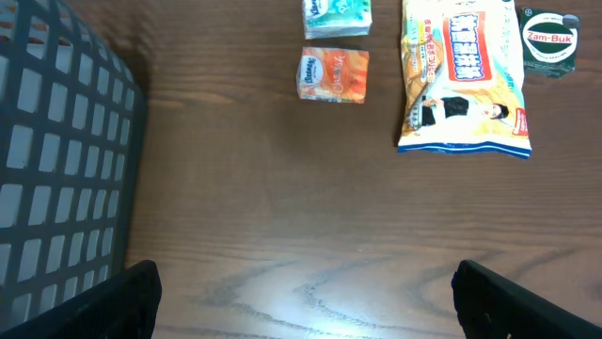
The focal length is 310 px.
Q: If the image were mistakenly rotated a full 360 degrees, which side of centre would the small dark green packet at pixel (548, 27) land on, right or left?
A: right
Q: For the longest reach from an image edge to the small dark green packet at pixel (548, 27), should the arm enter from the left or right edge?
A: left
